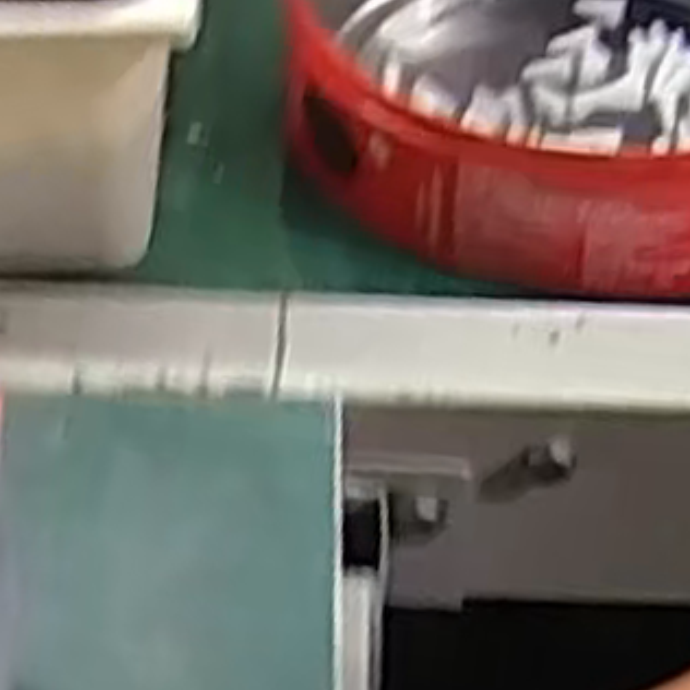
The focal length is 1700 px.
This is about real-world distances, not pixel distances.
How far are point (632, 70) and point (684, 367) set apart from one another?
18.2cm

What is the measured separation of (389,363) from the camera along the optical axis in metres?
0.56

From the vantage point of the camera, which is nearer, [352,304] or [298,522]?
[298,522]

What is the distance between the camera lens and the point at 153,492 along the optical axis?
1.712ft

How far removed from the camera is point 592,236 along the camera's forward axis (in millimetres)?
584

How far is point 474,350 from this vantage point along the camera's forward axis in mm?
565

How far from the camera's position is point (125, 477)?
0.53m

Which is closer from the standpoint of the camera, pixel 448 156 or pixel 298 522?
pixel 298 522

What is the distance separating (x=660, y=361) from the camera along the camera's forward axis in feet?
1.84

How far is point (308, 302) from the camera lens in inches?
22.76

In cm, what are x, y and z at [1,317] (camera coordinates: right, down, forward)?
(-11.8, -0.9, 57.5)

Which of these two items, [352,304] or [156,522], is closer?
[156,522]

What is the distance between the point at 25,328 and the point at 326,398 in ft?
0.35

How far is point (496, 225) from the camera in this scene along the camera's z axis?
0.61 meters

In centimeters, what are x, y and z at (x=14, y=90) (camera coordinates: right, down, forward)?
(-10.7, -8.2, 54.1)

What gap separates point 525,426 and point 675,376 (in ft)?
0.17

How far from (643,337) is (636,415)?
0.03 metres

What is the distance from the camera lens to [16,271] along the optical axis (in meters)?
0.60

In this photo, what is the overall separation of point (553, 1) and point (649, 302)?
8.26 inches

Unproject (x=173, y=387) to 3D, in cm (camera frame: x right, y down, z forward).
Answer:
(-5.6, 1.4, 55.4)

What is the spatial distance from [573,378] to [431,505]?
65 millimetres
